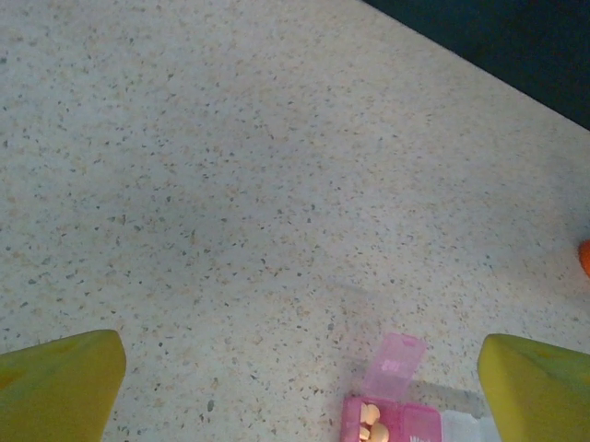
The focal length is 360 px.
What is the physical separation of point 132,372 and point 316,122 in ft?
0.713

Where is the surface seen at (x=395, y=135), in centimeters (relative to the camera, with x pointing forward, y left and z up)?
(32.5, -9.1, 7.7)

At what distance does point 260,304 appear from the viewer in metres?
0.219

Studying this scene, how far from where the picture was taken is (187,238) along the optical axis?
0.710 feet

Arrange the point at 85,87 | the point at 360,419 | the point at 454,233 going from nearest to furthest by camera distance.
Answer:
the point at 360,419, the point at 85,87, the point at 454,233

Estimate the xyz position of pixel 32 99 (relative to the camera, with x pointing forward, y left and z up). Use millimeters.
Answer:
(210, 155, 72)

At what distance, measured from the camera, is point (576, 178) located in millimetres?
426

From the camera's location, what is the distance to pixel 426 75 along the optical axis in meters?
0.382

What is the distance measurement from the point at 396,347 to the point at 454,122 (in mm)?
268

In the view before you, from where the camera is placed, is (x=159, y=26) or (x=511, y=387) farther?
(x=159, y=26)

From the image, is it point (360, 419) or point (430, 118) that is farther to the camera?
point (430, 118)

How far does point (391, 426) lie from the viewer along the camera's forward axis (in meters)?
0.201

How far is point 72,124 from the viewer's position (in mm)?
214

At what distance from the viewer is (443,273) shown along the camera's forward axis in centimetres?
28.6

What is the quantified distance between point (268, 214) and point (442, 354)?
161 mm

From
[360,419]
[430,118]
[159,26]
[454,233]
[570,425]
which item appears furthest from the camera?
[430,118]

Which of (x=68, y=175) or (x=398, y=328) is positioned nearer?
(x=68, y=175)

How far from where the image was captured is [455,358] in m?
0.260

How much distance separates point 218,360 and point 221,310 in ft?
0.089

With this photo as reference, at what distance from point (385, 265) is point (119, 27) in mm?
258

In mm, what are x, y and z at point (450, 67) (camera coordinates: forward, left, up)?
(407, -178, 175)

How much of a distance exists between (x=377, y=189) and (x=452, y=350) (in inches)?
5.25

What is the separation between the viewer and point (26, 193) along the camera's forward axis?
19.1 centimetres
